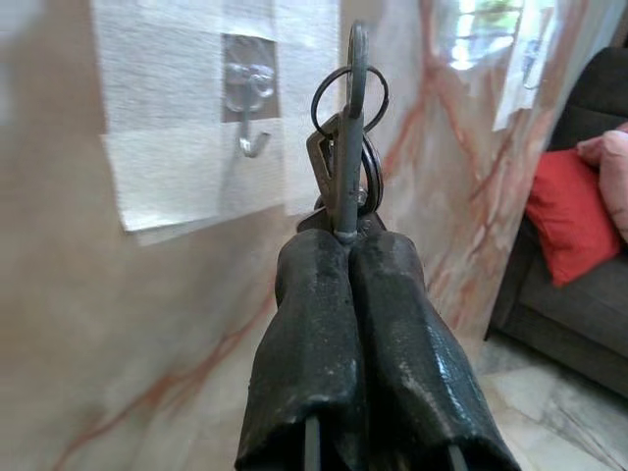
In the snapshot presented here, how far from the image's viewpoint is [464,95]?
25.6 centimetres

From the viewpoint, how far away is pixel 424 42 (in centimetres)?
20.0

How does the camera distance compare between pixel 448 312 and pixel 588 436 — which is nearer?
pixel 448 312

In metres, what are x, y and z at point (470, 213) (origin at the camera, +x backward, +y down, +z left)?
(-0.350, -0.023, -0.139)

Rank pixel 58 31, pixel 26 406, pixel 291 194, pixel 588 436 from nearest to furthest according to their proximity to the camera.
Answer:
pixel 58 31 < pixel 26 406 < pixel 291 194 < pixel 588 436

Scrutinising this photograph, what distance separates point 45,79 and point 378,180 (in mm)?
83

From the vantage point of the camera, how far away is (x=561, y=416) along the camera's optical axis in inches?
43.20

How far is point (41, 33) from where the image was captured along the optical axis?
85 millimetres

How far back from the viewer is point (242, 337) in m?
0.172

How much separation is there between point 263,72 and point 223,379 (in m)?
0.126

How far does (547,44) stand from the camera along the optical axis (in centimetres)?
34.9

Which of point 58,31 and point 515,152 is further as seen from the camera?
point 515,152

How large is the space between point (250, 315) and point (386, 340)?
117mm

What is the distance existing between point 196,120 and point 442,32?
0.517ft

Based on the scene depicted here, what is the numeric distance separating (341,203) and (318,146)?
27 mm

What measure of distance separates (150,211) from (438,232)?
23.7 centimetres

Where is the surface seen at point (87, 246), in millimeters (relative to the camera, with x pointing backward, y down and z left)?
(-108, 2, 62)

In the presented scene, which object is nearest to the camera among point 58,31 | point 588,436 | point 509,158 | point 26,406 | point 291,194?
point 58,31

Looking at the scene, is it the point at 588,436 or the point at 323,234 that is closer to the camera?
the point at 323,234

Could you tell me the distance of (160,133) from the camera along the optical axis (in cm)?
11.2

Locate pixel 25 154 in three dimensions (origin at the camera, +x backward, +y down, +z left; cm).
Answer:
(-9.0, -2.0, 6.7)

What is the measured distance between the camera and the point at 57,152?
0.312 ft

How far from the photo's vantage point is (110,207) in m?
0.109
